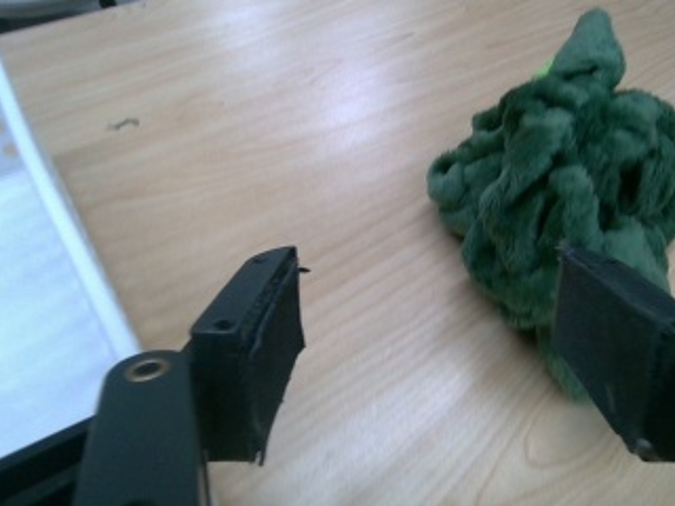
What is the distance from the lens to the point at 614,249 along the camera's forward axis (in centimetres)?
16.5

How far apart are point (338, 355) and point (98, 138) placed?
0.715ft

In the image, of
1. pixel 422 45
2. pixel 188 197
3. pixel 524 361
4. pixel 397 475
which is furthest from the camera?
pixel 422 45

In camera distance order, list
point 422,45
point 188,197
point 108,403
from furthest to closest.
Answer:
point 422,45, point 188,197, point 108,403

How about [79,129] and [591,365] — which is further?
[79,129]

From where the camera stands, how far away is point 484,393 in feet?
0.62

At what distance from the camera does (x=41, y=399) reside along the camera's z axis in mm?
198

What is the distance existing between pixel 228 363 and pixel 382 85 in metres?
0.29

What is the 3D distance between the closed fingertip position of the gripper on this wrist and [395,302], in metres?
0.11

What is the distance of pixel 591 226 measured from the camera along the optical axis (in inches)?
5.99

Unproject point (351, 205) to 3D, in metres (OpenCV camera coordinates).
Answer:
(0.008, -0.027, 0.257)

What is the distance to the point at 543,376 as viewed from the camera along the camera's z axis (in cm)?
19.0

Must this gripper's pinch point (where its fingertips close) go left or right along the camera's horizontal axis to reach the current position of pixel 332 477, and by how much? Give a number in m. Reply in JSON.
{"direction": "left", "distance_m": 0.022}

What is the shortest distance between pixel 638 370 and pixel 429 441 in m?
0.12

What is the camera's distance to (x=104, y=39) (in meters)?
0.38

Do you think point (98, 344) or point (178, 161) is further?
point (178, 161)

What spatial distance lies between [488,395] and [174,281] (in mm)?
157

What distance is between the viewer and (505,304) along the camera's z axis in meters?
0.19

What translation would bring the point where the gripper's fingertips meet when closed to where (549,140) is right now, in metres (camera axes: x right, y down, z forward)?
(0.055, -0.048, 0.043)

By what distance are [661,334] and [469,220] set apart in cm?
14.9

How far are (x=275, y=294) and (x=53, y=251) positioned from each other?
8.06 inches

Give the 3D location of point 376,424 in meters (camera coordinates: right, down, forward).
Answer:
(0.016, 0.069, 0.183)

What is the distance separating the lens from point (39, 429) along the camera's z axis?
0.19 m

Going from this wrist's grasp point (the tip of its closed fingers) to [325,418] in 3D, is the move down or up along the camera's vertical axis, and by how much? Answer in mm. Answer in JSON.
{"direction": "down", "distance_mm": 60}

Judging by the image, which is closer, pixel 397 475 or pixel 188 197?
pixel 397 475

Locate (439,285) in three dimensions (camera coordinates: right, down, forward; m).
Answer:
(0.051, 0.016, 0.222)

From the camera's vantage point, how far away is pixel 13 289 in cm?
23.2
